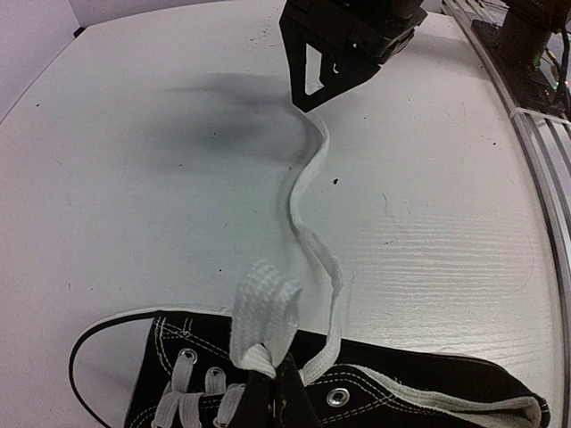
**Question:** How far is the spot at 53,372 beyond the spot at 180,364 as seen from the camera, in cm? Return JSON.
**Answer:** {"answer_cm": 2.9}

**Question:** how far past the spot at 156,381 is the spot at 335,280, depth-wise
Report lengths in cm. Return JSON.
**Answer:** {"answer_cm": 5.8}

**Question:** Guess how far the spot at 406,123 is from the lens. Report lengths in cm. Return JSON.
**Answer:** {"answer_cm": 24.6}

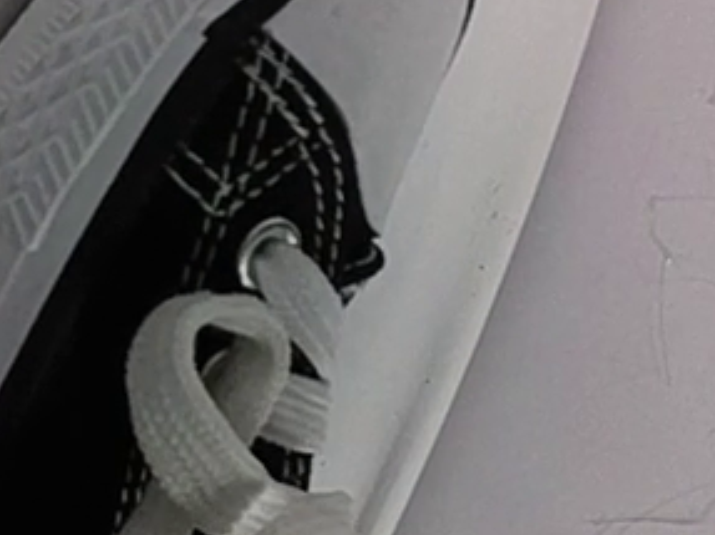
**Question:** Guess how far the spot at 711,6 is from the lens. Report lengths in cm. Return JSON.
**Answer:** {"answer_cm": 59.8}

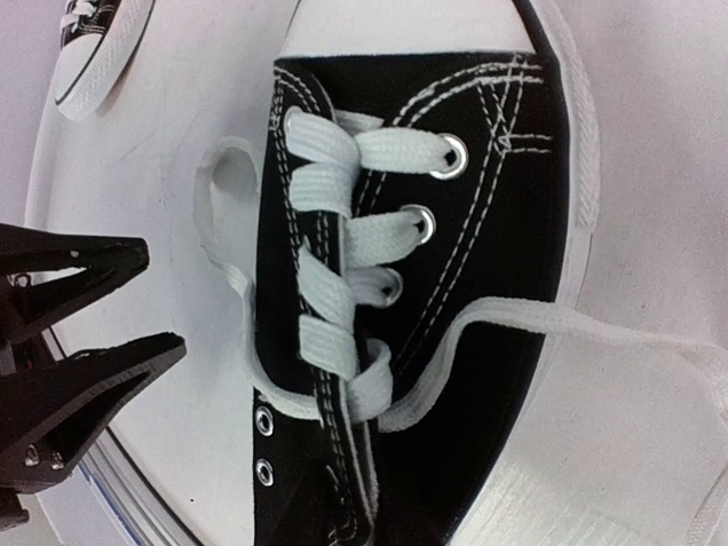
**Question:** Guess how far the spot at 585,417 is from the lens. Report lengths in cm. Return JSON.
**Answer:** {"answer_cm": 9.2}

